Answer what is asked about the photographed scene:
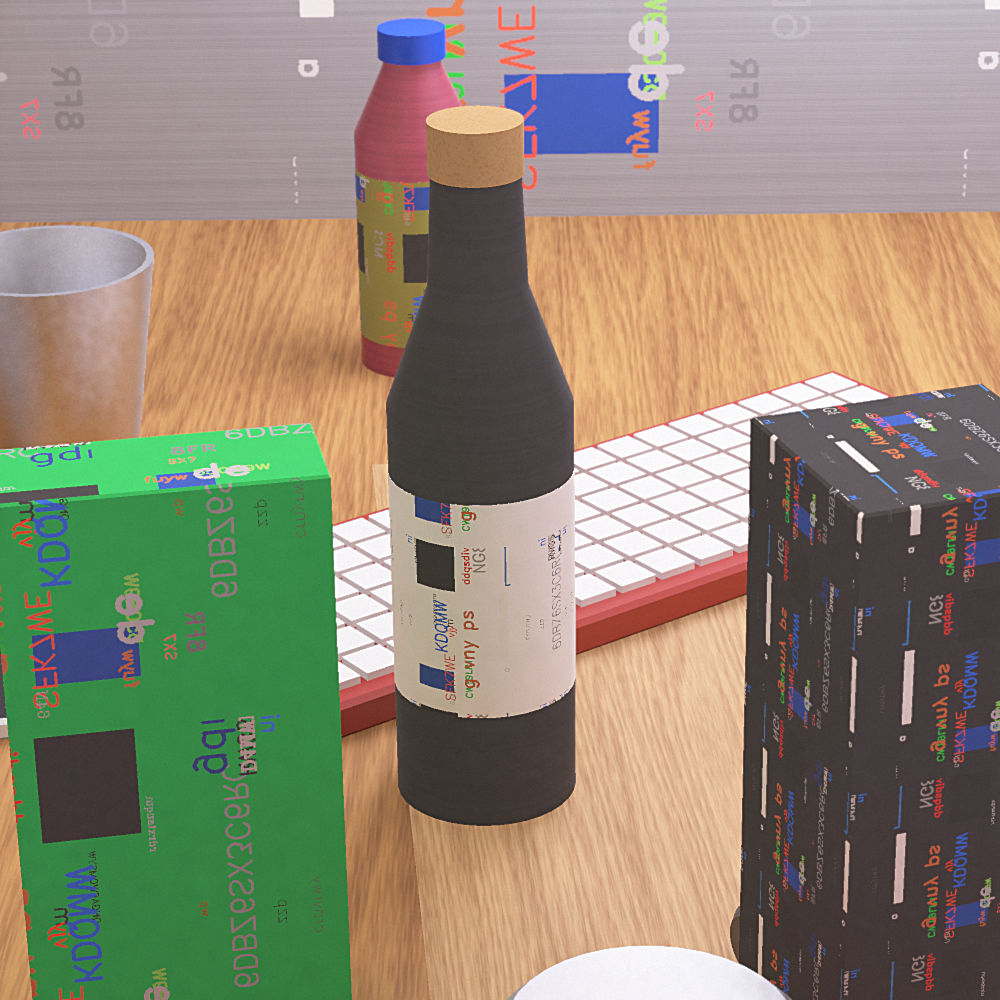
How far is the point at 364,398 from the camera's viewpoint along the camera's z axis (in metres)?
1.328

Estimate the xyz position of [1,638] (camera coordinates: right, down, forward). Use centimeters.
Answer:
(-13.3, 3.7, 80.1)

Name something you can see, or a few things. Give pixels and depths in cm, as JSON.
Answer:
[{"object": "cup", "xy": [72, 335], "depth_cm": 118.2}]

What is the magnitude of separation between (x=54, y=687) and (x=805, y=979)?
216 millimetres

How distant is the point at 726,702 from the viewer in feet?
3.474

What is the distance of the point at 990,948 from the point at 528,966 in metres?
0.177

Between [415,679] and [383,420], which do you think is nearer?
[415,679]

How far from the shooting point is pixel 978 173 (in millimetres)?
1546

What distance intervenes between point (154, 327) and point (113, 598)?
24.58 inches

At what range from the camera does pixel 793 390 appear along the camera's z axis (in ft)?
4.211

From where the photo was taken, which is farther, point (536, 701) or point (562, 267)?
point (562, 267)

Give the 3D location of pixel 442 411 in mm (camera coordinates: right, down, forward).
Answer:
(-18, -27, 928)

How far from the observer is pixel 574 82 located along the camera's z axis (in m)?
1.528

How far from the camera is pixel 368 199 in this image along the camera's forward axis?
52.12 inches

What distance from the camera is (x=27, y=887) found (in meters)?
0.832

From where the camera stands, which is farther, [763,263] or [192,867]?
[763,263]

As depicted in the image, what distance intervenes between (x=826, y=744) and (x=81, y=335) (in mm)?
514

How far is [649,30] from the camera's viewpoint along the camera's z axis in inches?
59.71
